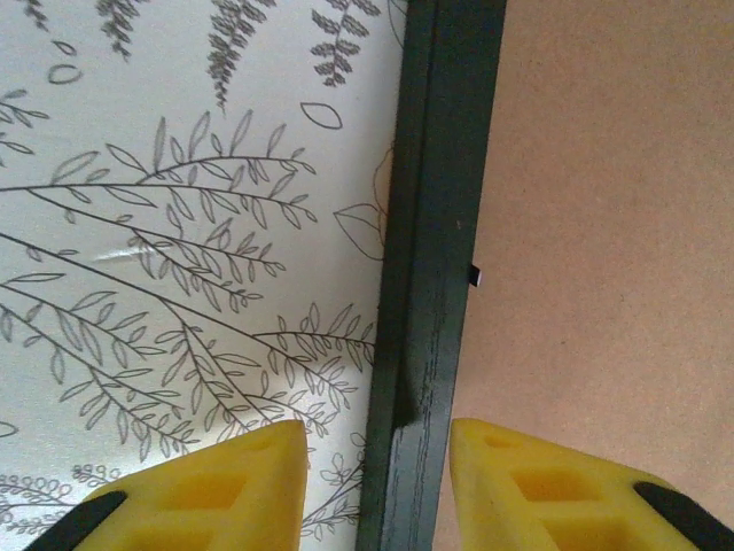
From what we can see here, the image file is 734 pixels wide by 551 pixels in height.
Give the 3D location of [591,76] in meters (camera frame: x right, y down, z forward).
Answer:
(0.054, -0.049, 0.109)

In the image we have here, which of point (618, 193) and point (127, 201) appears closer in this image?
point (127, 201)

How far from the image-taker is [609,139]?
0.115m

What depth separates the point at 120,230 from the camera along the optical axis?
0.086 meters

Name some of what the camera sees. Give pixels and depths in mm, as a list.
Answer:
- rail (429, 230): 93 mm
- table (173, 230): 89 mm
- board (609, 230): 122 mm

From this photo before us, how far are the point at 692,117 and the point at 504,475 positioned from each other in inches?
4.50

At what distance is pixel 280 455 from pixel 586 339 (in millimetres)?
95

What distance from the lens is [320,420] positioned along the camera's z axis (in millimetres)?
110

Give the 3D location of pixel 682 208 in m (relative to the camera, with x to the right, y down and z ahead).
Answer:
(0.090, -0.020, 0.128)

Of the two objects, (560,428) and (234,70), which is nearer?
(234,70)

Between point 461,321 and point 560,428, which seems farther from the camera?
point 560,428

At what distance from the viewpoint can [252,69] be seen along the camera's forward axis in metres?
0.087

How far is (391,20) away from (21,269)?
0.288 ft

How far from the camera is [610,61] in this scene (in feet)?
0.361

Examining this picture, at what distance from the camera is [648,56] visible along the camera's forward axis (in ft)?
0.370

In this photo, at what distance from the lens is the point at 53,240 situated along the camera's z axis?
0.270ft

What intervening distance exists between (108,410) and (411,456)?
0.067 metres

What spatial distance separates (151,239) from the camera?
0.289ft
